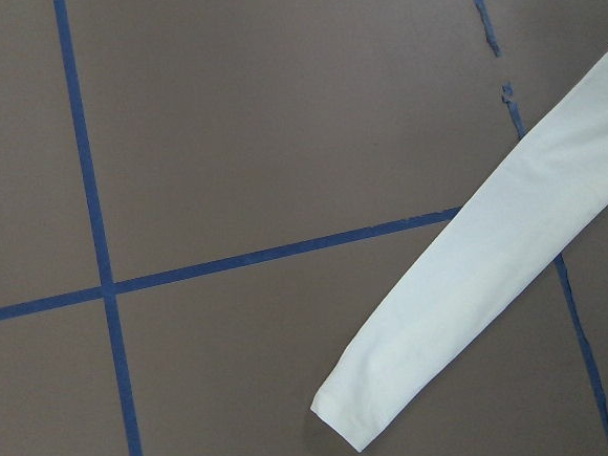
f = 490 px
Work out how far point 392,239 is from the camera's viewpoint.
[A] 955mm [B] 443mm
[B] 443mm

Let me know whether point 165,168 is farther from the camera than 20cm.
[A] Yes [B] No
[A] Yes

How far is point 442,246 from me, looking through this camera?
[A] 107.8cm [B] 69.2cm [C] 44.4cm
[C] 44.4cm

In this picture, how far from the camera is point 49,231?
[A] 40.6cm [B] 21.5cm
[A] 40.6cm

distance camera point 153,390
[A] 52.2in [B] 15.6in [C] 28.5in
[B] 15.6in

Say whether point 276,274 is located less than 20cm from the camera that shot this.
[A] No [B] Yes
[A] No

